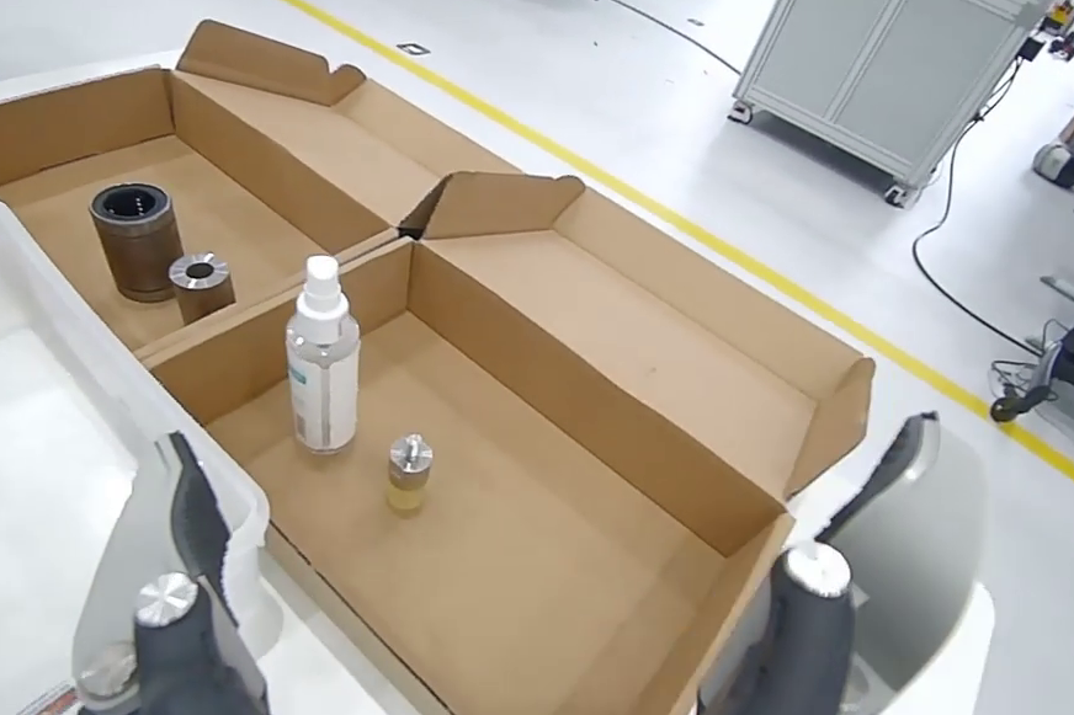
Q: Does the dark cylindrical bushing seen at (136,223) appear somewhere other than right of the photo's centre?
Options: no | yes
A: yes
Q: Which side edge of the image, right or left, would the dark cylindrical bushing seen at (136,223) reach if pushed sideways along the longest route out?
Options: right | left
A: right
